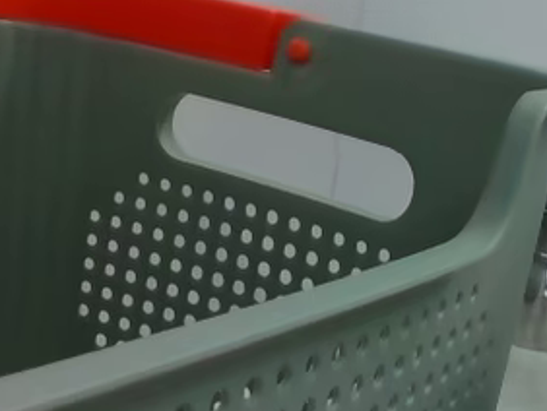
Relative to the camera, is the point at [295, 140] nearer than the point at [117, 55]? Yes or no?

no

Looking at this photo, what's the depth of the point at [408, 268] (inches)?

10.3

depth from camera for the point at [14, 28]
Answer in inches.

18.4

